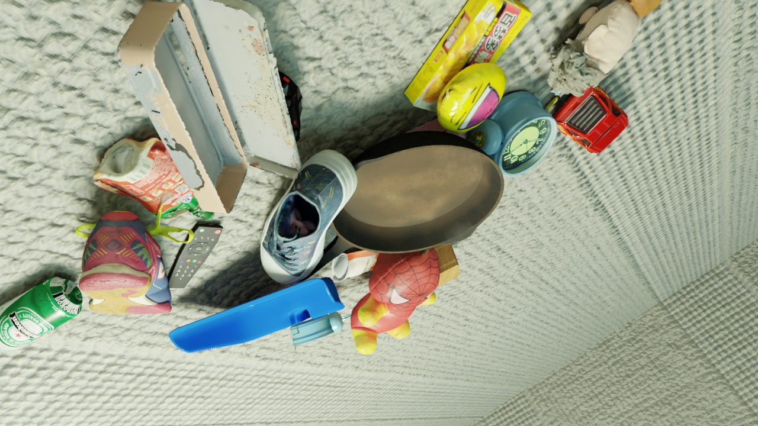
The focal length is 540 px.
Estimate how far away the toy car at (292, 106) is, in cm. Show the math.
Opposite edges: (281, 71), (298, 141)
True span parallel to the image plane: about 7.4 cm
Span in the image = sqrt((298 - 281)^2 + (141 - 71)^2) = 72 px
Depth = focal length * true span / span in the image = 540 * 7.4 / 72 = 55.5 cm
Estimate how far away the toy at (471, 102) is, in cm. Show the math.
Opposite edges: (441, 126), (500, 67)
True span parallel to the image plane: about 9.7 cm
Span in the image = sqrt((500 - 441)^2 + (126 - 67)^2) = 83 px
Depth = focal length * true span / span in the image = 540 * 9.7 / 83 = 63.1 cm
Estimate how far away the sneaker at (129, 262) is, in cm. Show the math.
Opposite edges: (124, 211), (124, 314)
True span parallel to the image plane: about 11.9 cm
Span in the image = 314 - 211 = 103 px
Depth = focal length * true span / span in the image = 540 * 11.9 / 103 = 62.4 cm
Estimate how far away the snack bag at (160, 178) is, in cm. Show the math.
Opposite edges: (101, 160), (213, 216)
True span parallel to the image plane: about 13.4 cm
Span in the image = sqrt((213 - 101)^2 + (216 - 160)^2) = 125 px
Depth = focal length * true span / span in the image = 540 * 13.4 / 125 = 57.9 cm
